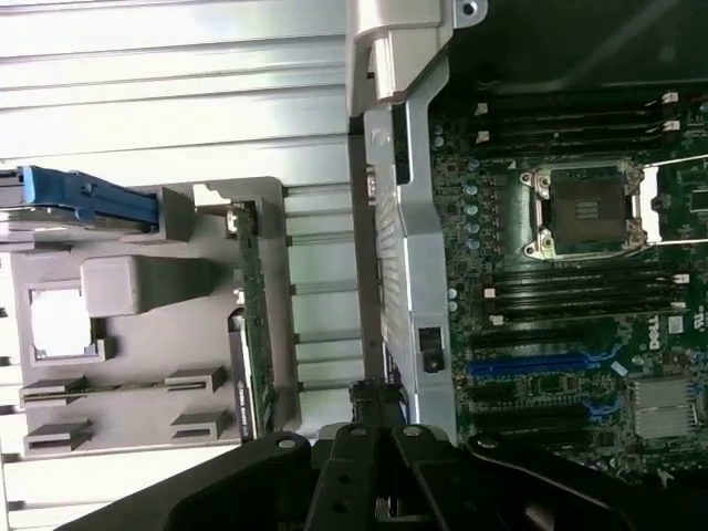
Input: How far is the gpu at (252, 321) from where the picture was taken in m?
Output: 0.280 m
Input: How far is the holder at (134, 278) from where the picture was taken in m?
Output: 0.207 m
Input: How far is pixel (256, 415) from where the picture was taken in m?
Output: 0.276 m
